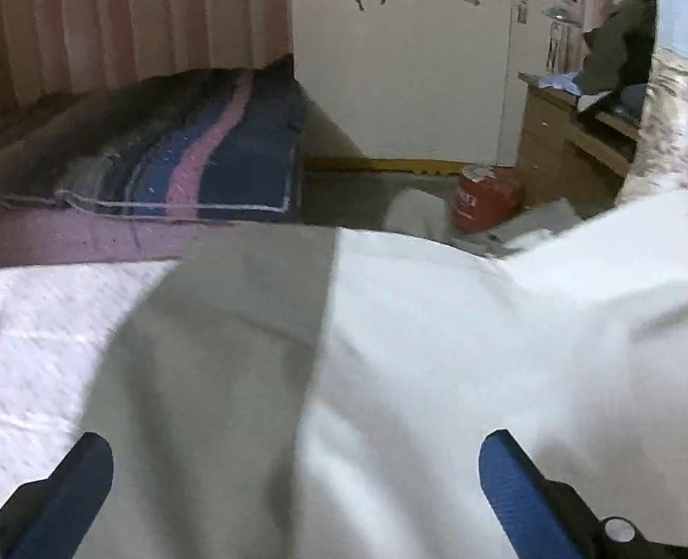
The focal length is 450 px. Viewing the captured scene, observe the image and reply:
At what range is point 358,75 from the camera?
228.4cm

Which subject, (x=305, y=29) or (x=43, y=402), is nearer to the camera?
(x=43, y=402)

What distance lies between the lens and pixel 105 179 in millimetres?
1117

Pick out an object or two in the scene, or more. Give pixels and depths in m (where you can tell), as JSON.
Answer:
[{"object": "large white garment", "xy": [366, 428]}, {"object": "pale pink patterned cloth", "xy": [2, 355], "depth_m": 0.282}, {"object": "red container", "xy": [482, 195], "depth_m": 1.890}]

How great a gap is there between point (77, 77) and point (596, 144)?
3.187 m

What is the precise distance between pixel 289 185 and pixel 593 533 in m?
1.150

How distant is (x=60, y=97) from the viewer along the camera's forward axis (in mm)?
2379

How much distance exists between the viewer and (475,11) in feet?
6.850

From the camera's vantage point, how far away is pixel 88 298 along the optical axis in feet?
1.141

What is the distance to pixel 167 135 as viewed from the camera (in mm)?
1409

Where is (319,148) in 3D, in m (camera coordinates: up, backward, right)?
(0.753, -2.500, -0.128)

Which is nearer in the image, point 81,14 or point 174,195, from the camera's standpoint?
point 174,195

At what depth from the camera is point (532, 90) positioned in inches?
68.45

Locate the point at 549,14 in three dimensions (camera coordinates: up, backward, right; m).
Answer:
(1.208, -1.630, 0.963)

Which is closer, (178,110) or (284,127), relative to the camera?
(284,127)

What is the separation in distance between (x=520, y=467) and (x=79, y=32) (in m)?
3.464

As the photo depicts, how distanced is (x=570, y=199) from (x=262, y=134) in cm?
122.4

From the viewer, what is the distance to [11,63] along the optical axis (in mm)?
2399
